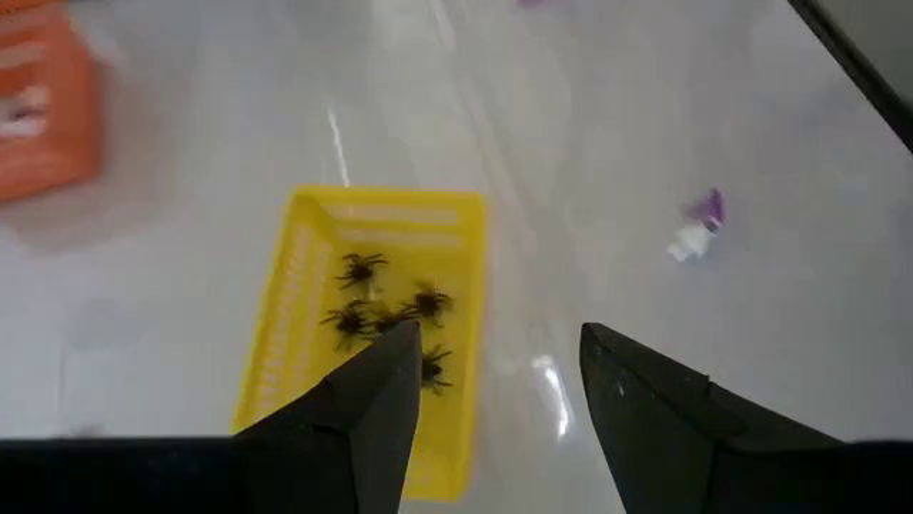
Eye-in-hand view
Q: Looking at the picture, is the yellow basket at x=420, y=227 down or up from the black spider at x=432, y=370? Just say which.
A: Up
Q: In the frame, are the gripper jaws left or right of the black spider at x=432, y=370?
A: Right
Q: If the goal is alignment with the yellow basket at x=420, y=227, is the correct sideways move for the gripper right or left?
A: Left
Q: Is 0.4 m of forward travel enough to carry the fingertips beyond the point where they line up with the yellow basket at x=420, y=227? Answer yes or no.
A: Yes
